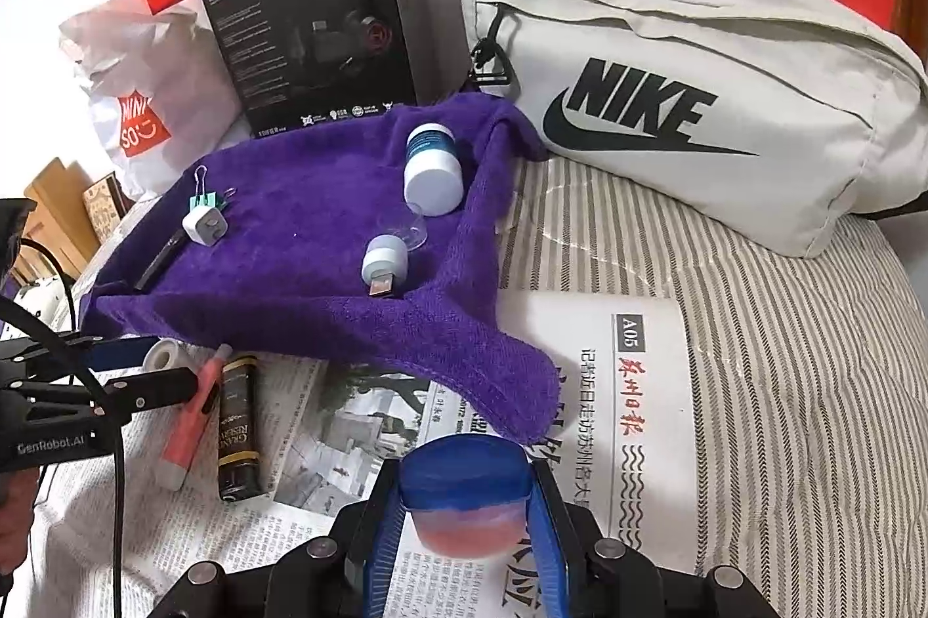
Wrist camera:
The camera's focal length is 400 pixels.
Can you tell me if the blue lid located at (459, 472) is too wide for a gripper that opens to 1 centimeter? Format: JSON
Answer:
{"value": true}
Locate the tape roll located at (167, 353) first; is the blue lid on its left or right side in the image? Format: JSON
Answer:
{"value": "right"}
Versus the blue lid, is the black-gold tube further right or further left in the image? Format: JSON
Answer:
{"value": "left"}
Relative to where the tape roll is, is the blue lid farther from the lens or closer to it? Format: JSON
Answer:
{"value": "closer"}
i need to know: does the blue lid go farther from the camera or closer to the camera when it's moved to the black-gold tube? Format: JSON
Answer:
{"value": "farther"}
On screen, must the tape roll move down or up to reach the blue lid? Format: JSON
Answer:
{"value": "down"}
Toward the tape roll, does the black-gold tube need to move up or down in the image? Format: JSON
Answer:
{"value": "up"}
